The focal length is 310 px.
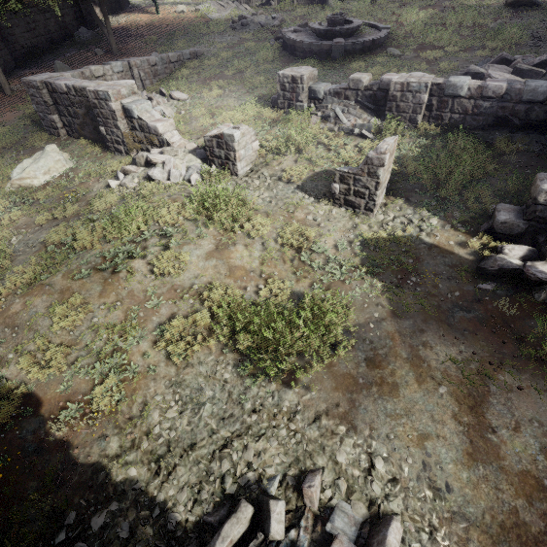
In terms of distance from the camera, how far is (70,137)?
14474 mm

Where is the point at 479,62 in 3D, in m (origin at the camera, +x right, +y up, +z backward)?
(9.34, 9.57, -13.78)

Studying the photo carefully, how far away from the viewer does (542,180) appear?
22.7 ft

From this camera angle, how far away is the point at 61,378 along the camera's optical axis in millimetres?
6048

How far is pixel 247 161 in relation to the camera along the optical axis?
1059cm

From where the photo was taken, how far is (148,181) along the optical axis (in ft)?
34.5

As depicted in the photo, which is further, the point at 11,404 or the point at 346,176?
the point at 346,176

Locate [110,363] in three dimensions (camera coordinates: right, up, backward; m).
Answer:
(-3.22, -1.77, -6.20)

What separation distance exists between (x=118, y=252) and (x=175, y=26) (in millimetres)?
26636

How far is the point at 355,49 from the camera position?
16.6 m

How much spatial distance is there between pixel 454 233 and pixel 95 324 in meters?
8.98

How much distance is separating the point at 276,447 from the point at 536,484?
396 cm

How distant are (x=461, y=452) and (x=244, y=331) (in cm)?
442

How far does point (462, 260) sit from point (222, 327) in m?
6.09

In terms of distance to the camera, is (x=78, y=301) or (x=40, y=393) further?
(x=78, y=301)

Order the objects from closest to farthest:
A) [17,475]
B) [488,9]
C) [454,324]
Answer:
[17,475] → [454,324] → [488,9]

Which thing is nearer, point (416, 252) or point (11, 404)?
point (11, 404)

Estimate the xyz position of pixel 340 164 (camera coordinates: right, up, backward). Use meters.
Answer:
(2.31, 3.75, -10.55)

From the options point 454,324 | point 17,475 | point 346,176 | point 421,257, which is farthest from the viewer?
point 346,176

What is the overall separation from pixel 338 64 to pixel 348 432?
17697 millimetres

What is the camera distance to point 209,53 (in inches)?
790

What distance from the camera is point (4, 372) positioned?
6.02 meters

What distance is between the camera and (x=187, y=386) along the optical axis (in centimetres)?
617
